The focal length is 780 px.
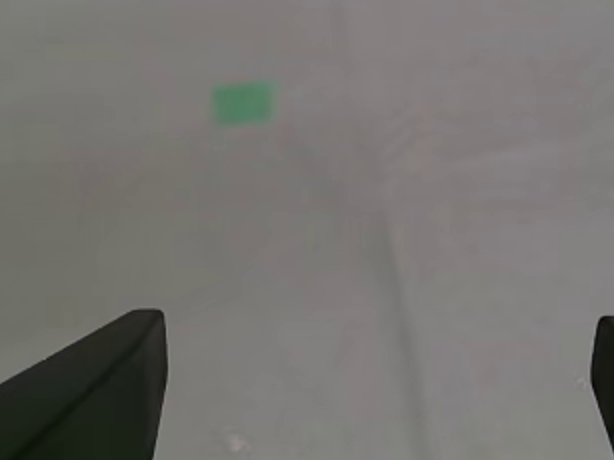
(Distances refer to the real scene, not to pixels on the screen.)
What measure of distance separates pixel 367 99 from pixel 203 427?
16.7cm

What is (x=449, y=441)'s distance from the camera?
31.0cm

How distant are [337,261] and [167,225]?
77 mm

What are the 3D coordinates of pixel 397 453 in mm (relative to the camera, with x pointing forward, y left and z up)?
(308, -35, -88)

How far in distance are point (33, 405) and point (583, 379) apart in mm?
286

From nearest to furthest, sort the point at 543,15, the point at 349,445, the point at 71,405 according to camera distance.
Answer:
the point at 71,405
the point at 349,445
the point at 543,15

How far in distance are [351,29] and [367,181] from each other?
0.274ft

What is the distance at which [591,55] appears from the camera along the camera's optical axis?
0.377 meters

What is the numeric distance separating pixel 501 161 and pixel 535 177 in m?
0.017

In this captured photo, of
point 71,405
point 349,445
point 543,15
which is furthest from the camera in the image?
point 543,15

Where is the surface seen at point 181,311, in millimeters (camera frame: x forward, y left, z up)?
(328, 54, -34)

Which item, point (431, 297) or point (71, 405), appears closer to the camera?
point (71, 405)

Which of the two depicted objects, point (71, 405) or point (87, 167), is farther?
point (87, 167)

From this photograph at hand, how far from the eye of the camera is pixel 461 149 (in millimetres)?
357

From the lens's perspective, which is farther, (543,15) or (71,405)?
(543,15)

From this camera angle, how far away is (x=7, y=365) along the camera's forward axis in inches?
12.54

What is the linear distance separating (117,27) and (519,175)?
20.8 cm

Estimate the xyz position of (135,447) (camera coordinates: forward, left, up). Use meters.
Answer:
(0.092, 0.020, -0.026)

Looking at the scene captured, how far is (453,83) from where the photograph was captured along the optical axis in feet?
1.214

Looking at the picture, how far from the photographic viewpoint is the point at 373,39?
14.92 inches

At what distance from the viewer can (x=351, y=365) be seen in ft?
1.051

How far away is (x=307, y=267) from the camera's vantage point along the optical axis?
336mm

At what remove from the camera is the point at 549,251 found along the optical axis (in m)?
0.340
